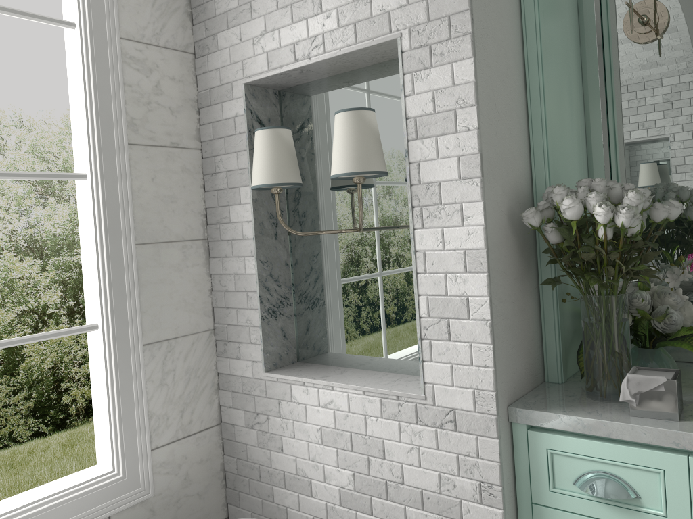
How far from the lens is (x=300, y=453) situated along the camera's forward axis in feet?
7.09

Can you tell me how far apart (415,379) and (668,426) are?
77 cm

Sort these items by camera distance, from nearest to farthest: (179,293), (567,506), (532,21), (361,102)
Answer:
(567,506) < (532,21) < (361,102) < (179,293)

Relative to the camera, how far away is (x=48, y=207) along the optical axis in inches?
275

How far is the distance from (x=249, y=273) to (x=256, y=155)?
476 mm

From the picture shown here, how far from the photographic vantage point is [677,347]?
2089 mm

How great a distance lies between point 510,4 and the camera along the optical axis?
6.18 feet

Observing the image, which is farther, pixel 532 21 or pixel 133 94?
pixel 133 94

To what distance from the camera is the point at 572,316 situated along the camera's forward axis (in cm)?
203

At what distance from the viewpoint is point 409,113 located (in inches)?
71.0

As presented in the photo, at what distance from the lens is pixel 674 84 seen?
2062mm

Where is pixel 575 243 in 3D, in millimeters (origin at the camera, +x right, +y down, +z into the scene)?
(672, 27, 1758)

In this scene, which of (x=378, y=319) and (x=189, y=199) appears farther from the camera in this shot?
(x=189, y=199)

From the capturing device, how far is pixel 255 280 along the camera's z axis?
226cm

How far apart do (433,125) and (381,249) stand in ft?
1.76

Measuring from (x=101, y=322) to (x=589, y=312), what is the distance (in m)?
1.58

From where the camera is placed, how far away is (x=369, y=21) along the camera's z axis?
1873 millimetres

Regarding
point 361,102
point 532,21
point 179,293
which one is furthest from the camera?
point 179,293

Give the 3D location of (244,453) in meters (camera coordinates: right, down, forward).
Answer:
(-0.40, 0.86, 2.35)

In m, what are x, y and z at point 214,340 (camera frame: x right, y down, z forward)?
(-0.54, 0.43, 2.42)

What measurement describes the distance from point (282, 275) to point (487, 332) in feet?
3.07

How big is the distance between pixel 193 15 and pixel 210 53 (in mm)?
188
